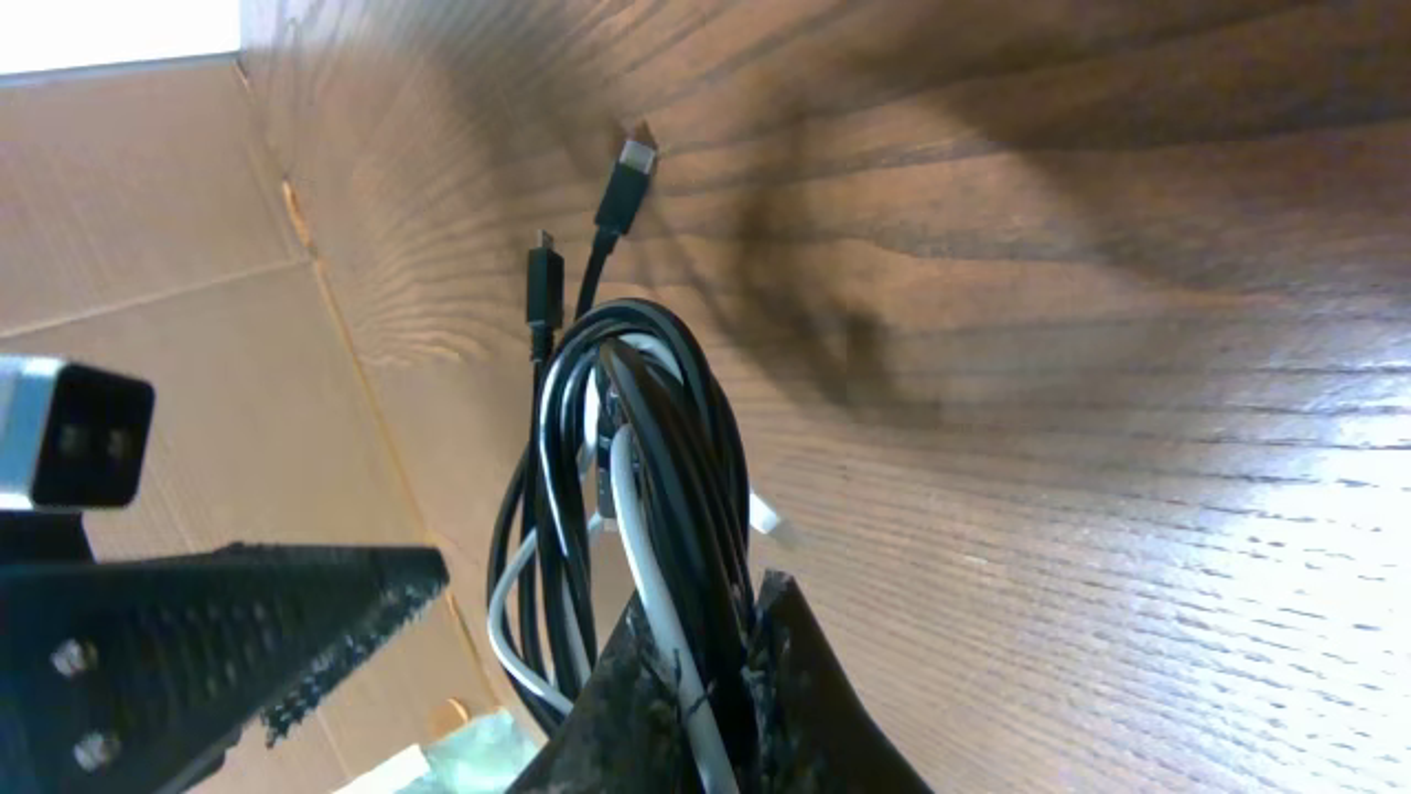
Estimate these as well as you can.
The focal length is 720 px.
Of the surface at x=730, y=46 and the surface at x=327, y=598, the surface at x=730, y=46 is lower.
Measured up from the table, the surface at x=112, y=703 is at 16.0 cm.
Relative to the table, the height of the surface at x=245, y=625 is 13.2 cm.
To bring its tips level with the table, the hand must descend 7.6 cm.
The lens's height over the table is 11.2 cm.
